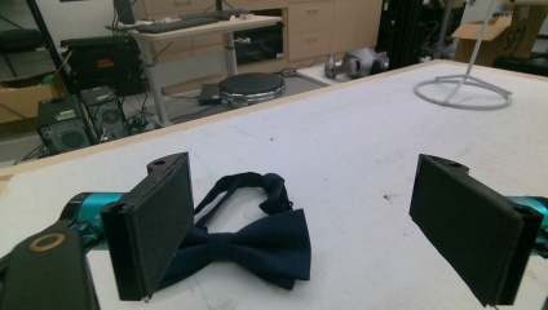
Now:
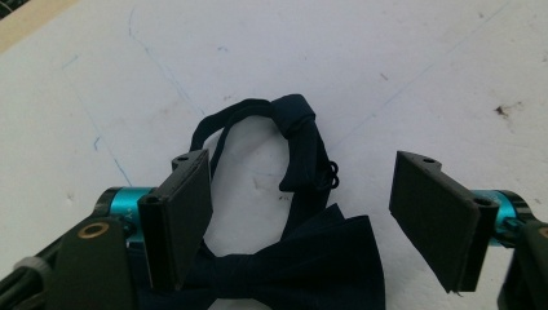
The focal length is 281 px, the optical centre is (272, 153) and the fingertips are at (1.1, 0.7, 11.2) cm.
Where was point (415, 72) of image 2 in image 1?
[342, 179]
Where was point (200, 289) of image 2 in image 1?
[200, 245]
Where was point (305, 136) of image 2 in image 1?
[276, 187]
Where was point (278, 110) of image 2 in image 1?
[264, 177]
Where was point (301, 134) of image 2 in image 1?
[275, 187]
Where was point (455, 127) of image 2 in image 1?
[362, 201]
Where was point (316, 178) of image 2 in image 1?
[279, 202]
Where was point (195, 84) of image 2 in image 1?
[220, 172]
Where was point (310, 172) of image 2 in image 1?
[276, 198]
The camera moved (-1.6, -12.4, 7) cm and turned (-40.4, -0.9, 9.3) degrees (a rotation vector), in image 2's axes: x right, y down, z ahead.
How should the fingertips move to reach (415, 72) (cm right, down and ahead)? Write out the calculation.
In image 1: (342, 179)
Lens distortion: small
Corrected for the turn = (342, 179) rotated by (40.4, 0.9, -9.3) degrees = (349, -61)
Shift in y = -61 - 72 = -133 px
Pixels from centre = -61 - 153 = -214 px
Depth = (focal length * move down - pixels from centre * move ahead) / shift = (281 * (-12.4) - (-214) * 7) / (-133) = (-3484.4 - (-1498)) / (-133) = -1986.4 / (-133) = 14.9 cm
Right of the camera = (x - centre x) * depth / focal length = (415 - 272) * 14.9 / 281 = 7.6 cm
Down from the camera = (y - centre y) * depth / focal length = (72 - 153) * 14.9 / 281 = -4.3 cm
Offset = (right, down, depth) - fingertips = (7.6, -4.3, 14.9) - (1.1, 0.7, 11.2) = (6.5, -5.0, 3.7) cm
Between the fingers? no
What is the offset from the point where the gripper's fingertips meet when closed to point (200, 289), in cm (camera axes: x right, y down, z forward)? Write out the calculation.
In image 1: (200, 245)
Lens distortion: small
Corrected for the turn = (200, 245) rotated by (40.4, 0.9, -9.3) degrees = (203, 50)
Shift in y = 50 - 289 = -239 px
Pixels from centre = 50 - 153 = -103 px
Depth = (focal length * move down - pixels from centre * move ahead) / shift = (281 * (-12.4) - (-103) * 7) / (-239) = (-3484.4 - (-721)) / (-239) = -2763.4 / (-239) = 11.6 cm
Right of the camera = (x - centre x) * depth / focal length = (200 - 272) * 11.6 / 281 = -3.0 cm
Down from the camera = (y - centre y) * depth / focal length = (289 - 153) * 11.6 / 281 = 5.6 cm
Offset = (right, down, depth) - fingertips = (-3.0, 5.6, 11.6) - (1.1, 0.7, 11.2) = (-4.1, 4.9, 0.4) cm
Between the fingers? no
